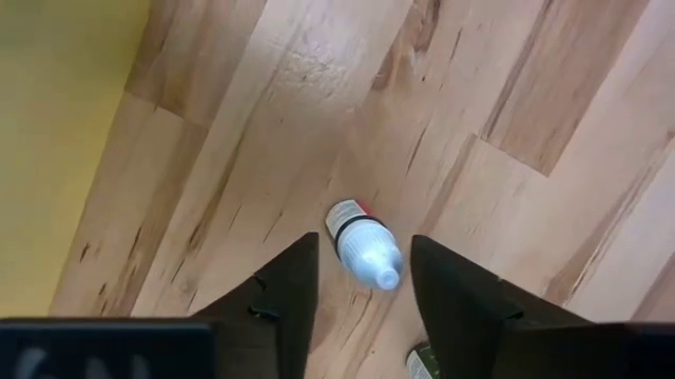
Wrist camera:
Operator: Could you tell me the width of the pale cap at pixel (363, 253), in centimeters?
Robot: 1.6 cm
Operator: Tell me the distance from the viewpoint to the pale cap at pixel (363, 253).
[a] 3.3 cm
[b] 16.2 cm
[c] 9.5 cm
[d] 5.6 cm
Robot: c
